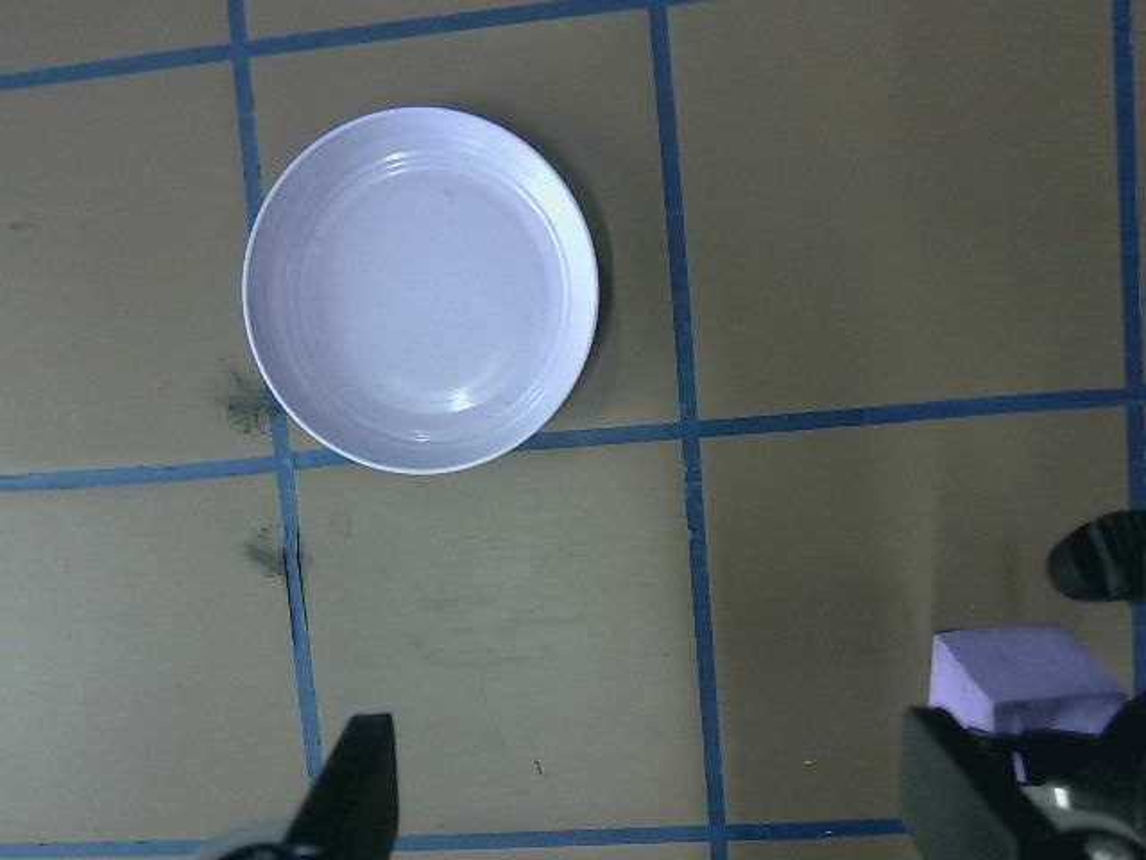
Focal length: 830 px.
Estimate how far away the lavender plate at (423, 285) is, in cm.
45.3
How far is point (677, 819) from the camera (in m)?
0.488
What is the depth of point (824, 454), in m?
0.465
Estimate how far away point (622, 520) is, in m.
0.478
